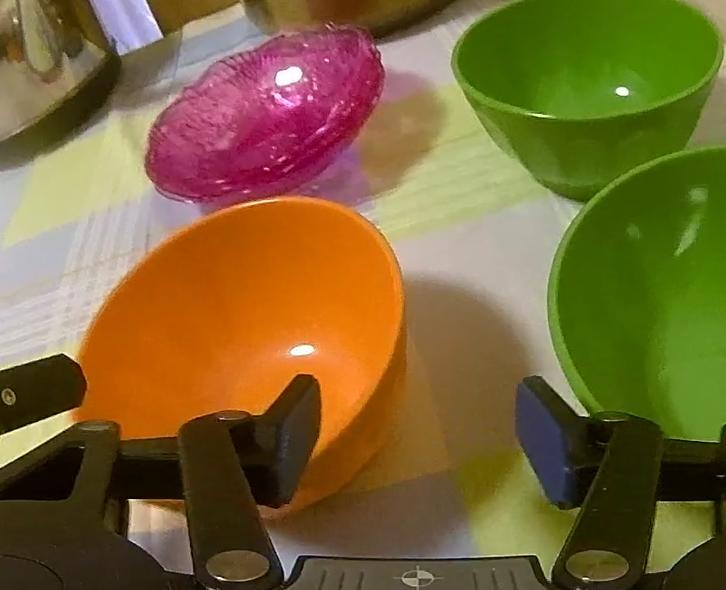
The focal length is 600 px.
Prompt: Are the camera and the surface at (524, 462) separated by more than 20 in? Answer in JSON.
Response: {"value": false}

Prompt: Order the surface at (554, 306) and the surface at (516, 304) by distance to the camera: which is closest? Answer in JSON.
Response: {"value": "surface at (554, 306)"}

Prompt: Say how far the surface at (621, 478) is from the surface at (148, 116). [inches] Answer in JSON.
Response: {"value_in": 22.8}

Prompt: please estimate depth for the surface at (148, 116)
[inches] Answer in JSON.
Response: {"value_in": 22.1}

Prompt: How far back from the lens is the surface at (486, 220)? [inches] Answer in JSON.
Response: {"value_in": 13.1}

